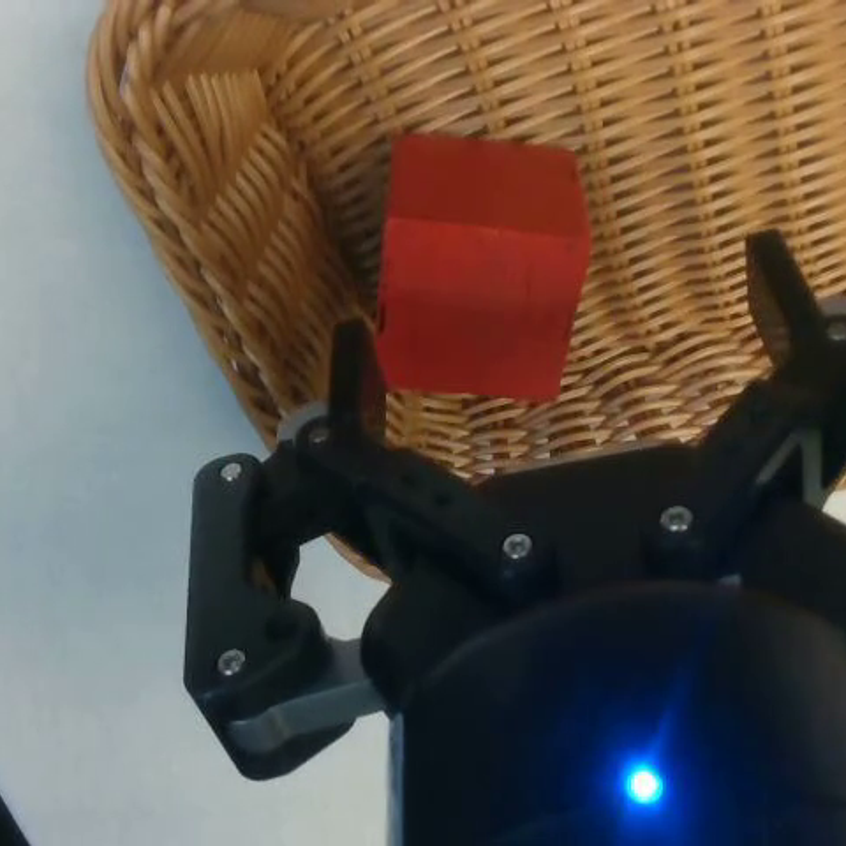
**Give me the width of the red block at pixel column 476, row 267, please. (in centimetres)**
Close to 4.9 cm.

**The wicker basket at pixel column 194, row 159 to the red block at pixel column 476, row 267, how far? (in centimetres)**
I'd say 7.1 cm.

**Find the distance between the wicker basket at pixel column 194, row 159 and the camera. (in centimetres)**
Roughly 25.5 cm.

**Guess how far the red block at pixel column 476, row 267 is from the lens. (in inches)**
Depth: 10.1 in.

